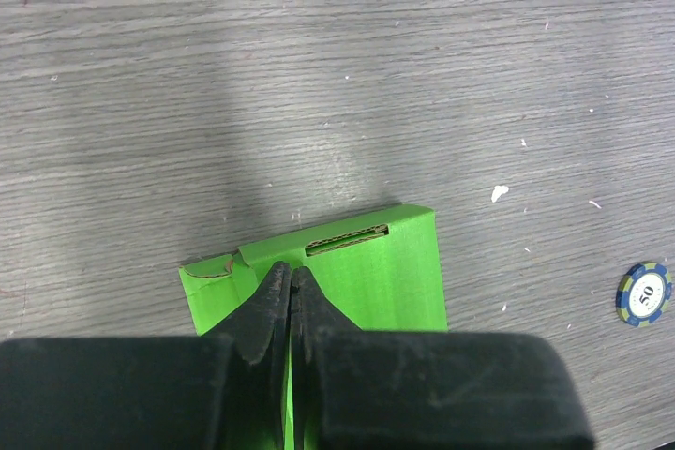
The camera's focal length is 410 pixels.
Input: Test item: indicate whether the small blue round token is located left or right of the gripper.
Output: Right.
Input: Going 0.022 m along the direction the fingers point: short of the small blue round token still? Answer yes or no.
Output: Yes.
